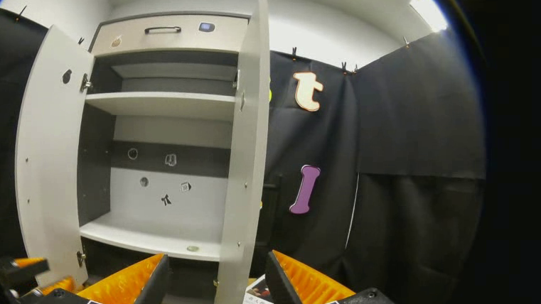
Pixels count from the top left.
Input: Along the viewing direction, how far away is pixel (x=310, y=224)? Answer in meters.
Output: 1.156 m
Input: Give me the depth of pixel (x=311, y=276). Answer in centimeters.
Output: 10.5 cm
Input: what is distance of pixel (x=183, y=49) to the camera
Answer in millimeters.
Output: 500 mm
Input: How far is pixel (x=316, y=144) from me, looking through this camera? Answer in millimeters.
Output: 1174 mm
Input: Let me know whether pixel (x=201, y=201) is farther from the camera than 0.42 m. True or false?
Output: true
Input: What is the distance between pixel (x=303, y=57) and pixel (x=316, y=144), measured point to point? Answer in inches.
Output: 24.4 in
